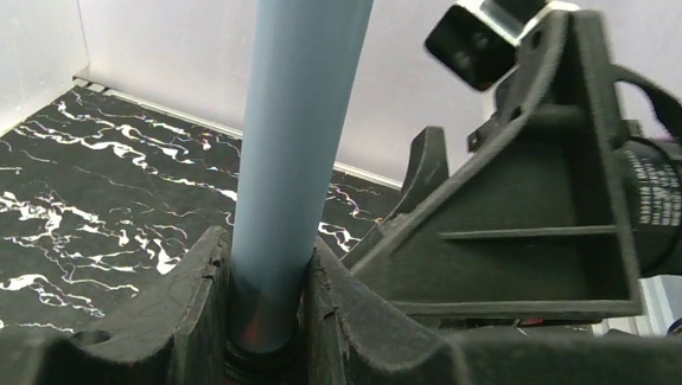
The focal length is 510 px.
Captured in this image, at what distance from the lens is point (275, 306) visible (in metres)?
0.114

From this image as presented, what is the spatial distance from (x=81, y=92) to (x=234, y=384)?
69.1 centimetres

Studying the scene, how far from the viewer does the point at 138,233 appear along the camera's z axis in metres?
0.518

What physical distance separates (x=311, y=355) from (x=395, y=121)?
57.4 cm

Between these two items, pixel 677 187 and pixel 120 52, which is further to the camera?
pixel 120 52

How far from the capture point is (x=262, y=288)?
11.1cm

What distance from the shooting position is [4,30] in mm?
568

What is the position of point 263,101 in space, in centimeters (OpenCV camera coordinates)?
(-1.3, -1.5, 8.6)

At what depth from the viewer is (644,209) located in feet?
0.632

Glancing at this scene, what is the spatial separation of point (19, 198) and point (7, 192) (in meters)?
0.019

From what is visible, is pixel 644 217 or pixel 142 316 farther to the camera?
pixel 644 217

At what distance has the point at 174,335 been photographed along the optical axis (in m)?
0.072

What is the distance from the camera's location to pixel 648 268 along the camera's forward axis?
0.207m

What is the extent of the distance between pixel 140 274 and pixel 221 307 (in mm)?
407

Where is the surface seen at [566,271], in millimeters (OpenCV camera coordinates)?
(66, 23, 160)

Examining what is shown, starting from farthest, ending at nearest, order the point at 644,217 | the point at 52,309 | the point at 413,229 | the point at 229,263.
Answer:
the point at 52,309, the point at 644,217, the point at 413,229, the point at 229,263

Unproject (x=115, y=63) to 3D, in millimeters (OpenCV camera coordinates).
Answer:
(-336, -193, 724)

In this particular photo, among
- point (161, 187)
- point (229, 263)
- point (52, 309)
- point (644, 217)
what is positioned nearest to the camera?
point (229, 263)

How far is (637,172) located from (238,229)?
153mm

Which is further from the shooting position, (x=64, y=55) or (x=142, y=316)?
(x=64, y=55)

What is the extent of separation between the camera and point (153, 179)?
58.6 centimetres

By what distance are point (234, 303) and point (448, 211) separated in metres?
0.075

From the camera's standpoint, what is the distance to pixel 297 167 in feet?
0.305
